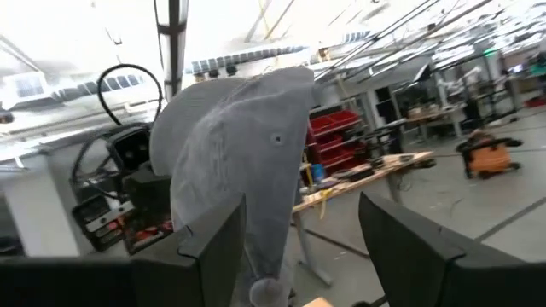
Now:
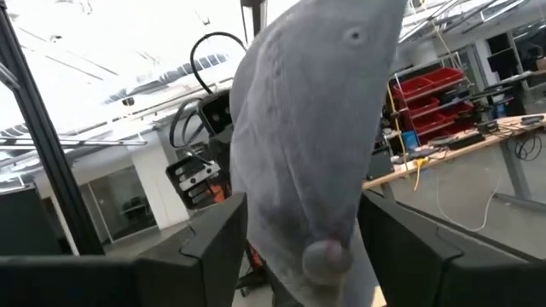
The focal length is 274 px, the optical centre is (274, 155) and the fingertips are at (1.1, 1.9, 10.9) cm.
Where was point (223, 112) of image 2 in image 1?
[137, 149]
